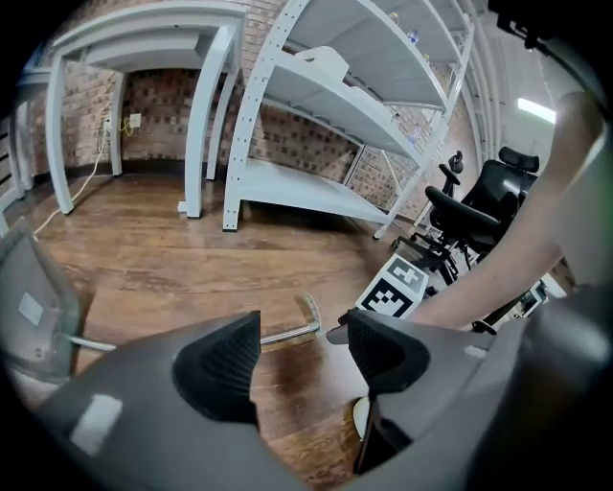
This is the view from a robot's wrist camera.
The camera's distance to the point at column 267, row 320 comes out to 0.315 metres.
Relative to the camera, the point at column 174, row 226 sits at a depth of 0.421 metres.
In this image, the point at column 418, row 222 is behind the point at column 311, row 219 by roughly 1.330 metres.
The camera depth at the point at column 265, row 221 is 0.662 metres.
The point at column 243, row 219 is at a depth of 0.613 metres.
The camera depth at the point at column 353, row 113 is 0.452 metres.
